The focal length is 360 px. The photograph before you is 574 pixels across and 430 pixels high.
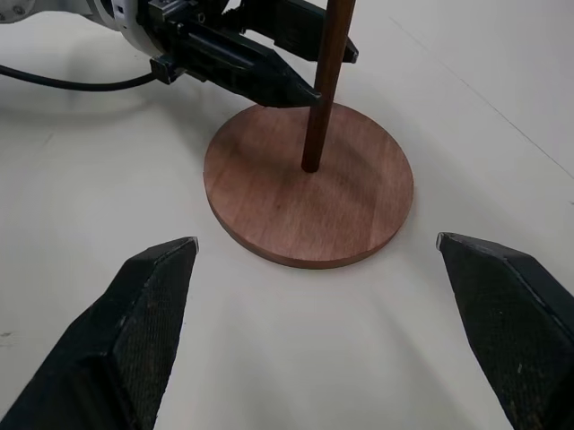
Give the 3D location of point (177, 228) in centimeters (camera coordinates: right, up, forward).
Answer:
(-6.5, -0.8, 22.0)

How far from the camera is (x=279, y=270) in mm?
210

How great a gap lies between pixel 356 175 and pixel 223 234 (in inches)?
3.81

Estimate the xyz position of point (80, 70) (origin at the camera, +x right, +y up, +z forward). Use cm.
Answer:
(-16.8, 12.0, 29.1)

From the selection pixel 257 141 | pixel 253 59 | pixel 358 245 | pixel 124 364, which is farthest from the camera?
pixel 257 141

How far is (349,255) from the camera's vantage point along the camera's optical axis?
0.676 feet

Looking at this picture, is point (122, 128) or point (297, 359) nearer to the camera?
point (297, 359)

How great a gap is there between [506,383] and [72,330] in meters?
0.084

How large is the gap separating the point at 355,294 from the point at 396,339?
0.032 metres

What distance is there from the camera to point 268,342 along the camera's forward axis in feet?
0.613

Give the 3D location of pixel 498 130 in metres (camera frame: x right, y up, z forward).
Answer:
(0.184, 0.073, 0.300)

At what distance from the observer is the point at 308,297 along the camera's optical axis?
0.664 ft

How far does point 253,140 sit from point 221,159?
29mm

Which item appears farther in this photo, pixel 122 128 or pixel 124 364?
pixel 122 128

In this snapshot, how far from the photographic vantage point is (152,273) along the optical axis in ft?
0.238

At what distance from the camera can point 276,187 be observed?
0.229 m

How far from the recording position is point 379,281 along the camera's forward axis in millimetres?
212

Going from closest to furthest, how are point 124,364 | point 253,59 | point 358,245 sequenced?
point 124,364 → point 253,59 → point 358,245

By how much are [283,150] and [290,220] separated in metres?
0.057

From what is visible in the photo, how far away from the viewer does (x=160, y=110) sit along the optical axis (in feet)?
0.898

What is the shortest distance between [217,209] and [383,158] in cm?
12.2

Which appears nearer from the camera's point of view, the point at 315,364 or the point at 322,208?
the point at 315,364

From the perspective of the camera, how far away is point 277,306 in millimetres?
198
